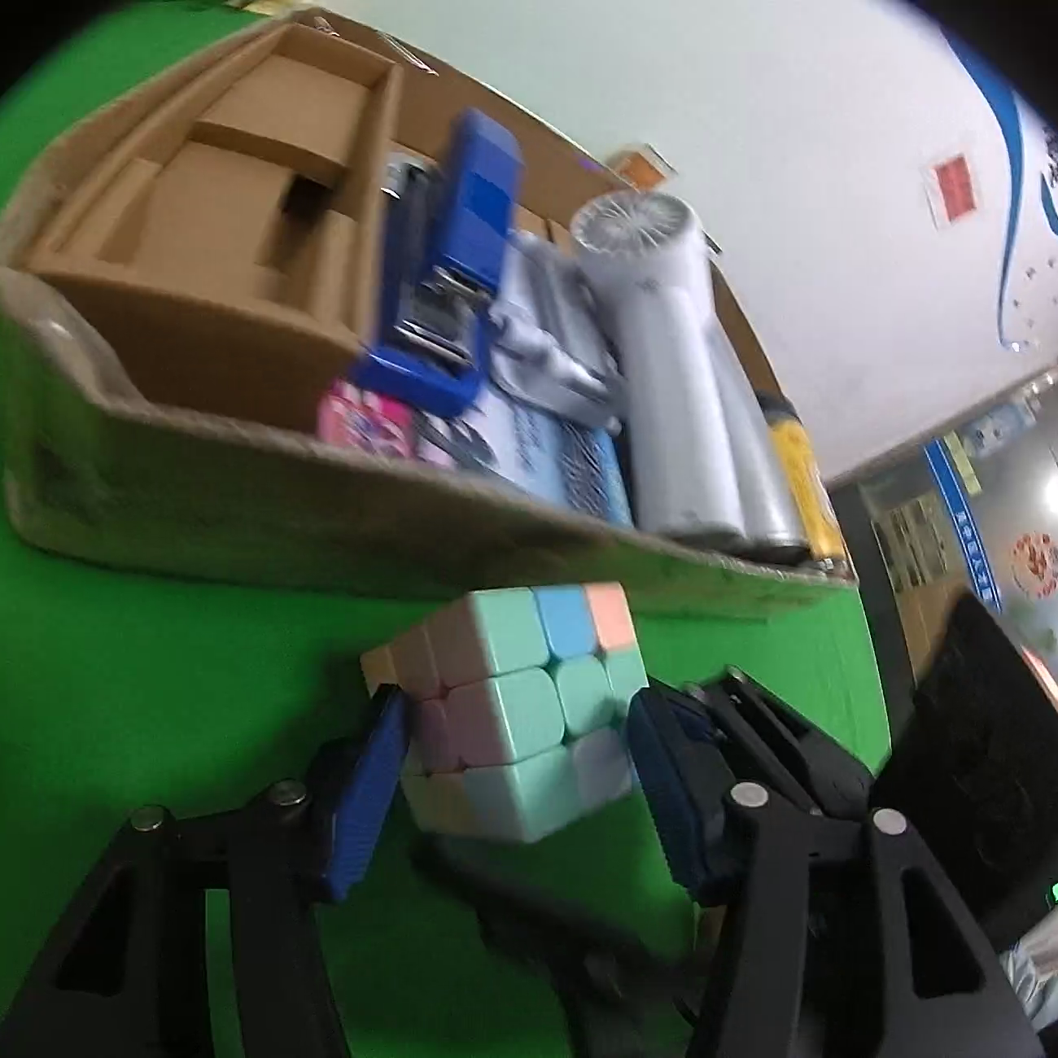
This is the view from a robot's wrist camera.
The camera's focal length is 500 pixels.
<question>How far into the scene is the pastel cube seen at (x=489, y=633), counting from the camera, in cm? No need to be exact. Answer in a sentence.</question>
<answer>In camera coordinates, the pastel cube seen at (x=489, y=633) has a depth of 10cm.</answer>
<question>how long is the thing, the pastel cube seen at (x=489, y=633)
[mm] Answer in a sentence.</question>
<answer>Taking its longest dimension, the pastel cube seen at (x=489, y=633) measures about 24mm.</answer>
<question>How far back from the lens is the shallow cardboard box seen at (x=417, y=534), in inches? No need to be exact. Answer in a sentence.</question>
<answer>The shallow cardboard box seen at (x=417, y=534) sits 4in from the camera.</answer>
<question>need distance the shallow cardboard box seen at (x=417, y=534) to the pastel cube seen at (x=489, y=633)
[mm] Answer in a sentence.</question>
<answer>The real-world distance between the shallow cardboard box seen at (x=417, y=534) and the pastel cube seen at (x=489, y=633) is approximately 28mm.</answer>
